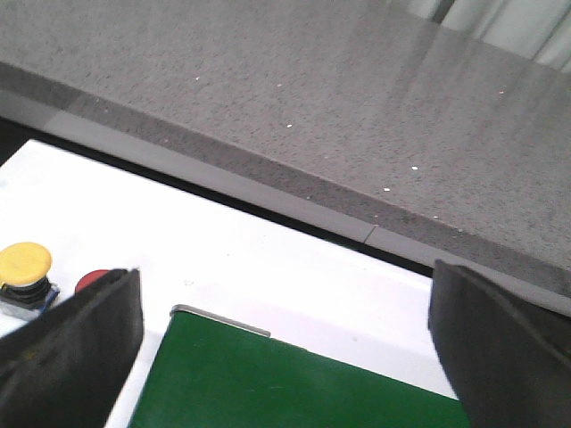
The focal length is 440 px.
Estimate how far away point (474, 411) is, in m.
0.096
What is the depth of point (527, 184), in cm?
59.8
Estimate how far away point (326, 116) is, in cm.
56.5
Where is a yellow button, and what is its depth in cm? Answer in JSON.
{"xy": [27, 260], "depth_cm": 33.8}
